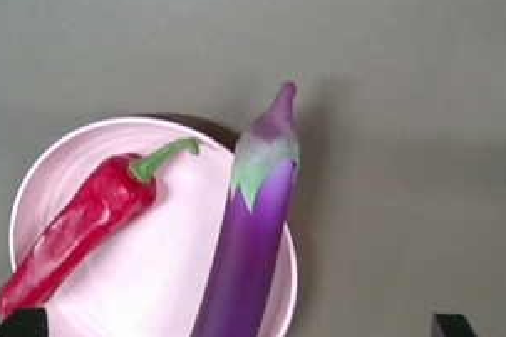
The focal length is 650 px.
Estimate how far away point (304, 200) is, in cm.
42.0
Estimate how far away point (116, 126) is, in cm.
40.7
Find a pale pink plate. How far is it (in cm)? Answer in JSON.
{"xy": [134, 307], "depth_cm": 45.3}
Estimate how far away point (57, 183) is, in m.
0.44
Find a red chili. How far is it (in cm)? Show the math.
Location: (76, 230)
Opposite edges: (69, 200), (106, 236)
Span in the image = sqrt((106 - 69)**2 + (236 - 200)**2) = 52 px
True span ~ 3.3 cm
Depth = focal length * true span / span in the image = 650 * 3.3 / 52 = 41.2 cm
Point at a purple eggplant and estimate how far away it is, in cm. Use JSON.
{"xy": [237, 275], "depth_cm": 36.3}
